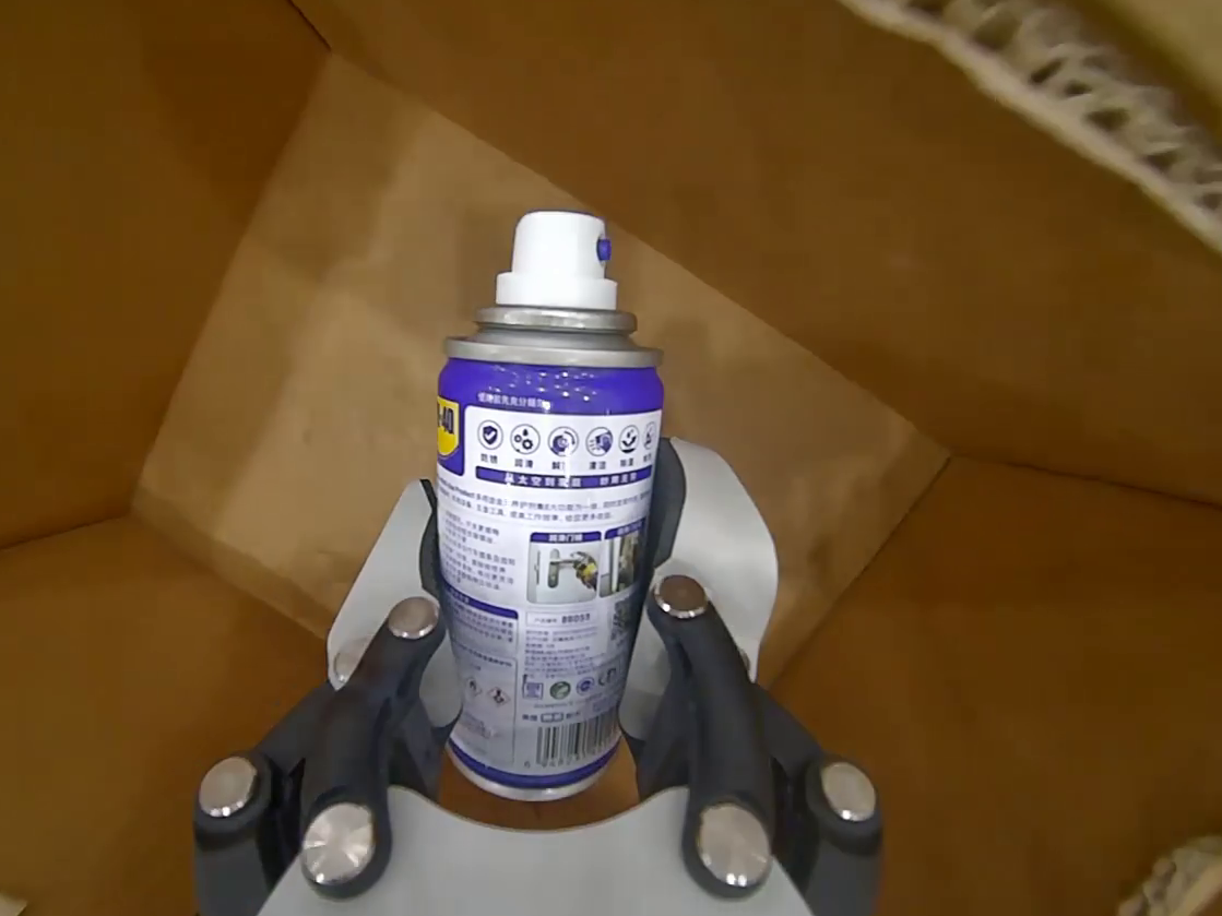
How long is the spray can in actual size?
[A] 3 cm [B] 1 cm [C] 6 cm [D] 12 cm
D
Which one is deeper in the image, the open cardboard box or the spray can?
[A] the spray can [B] the open cardboard box
B
How far should the jaws open to grab the spray can?
[A] 3 cm [B] 4 cm
B
So how far is the spray can at pixel (544, 453) from the open cardboard box at pixel (40, 213)?
[A] 8 cm [B] 35 cm [C] 17 cm
C
